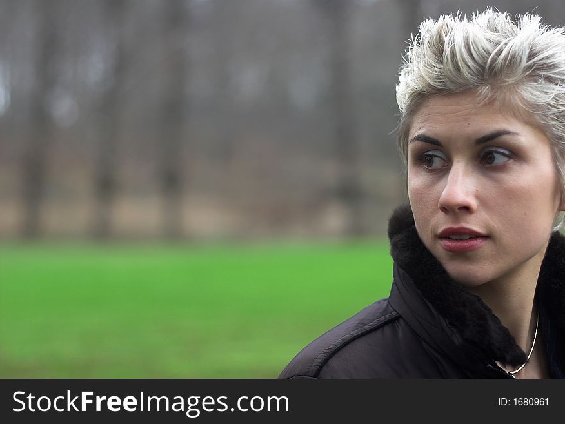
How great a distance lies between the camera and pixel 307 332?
9.18 m

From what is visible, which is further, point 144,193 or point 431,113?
point 144,193

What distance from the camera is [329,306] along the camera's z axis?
11.2 metres

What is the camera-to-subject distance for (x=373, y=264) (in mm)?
17484

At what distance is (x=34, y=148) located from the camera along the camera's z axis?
110 ft

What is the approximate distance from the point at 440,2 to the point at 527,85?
12.6 feet

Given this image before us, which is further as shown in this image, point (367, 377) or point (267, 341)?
point (267, 341)

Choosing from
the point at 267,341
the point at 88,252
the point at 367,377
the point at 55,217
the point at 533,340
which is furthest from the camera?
the point at 55,217

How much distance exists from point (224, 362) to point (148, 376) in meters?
0.85

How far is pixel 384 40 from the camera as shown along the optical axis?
2417 centimetres

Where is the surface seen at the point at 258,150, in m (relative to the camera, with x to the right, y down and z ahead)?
(-1.23, -3.16, 38.47)

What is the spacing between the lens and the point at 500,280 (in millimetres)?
1942

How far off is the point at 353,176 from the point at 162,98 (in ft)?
31.5

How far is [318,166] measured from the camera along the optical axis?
36313 millimetres

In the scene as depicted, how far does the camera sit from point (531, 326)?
2.12 metres

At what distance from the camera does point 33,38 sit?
32.7 m

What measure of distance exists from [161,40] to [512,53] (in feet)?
107

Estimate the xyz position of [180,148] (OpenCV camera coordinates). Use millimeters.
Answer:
(-4775, -3002, 35469)

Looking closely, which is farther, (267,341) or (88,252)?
(88,252)

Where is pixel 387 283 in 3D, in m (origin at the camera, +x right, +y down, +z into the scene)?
(1.96, 1.34, 14.13)

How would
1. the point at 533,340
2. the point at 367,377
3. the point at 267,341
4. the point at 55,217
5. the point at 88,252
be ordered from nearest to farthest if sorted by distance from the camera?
1. the point at 367,377
2. the point at 533,340
3. the point at 267,341
4. the point at 88,252
5. the point at 55,217

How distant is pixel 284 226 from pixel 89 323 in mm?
22526

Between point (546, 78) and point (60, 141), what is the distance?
3563cm
